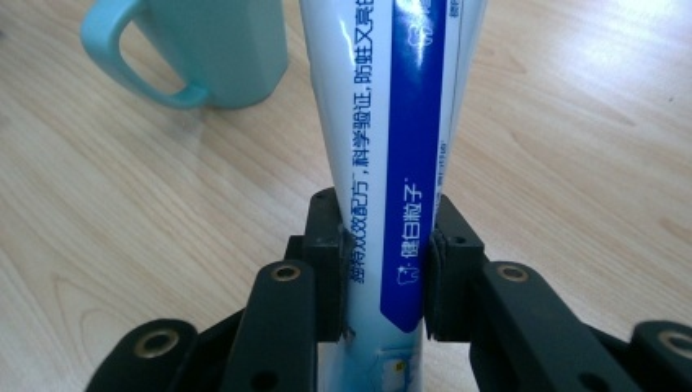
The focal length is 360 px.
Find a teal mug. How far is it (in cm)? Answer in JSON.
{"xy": [212, 49], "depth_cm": 18.6}
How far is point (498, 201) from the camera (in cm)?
20.2
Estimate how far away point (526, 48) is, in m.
0.247
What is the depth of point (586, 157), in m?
0.211
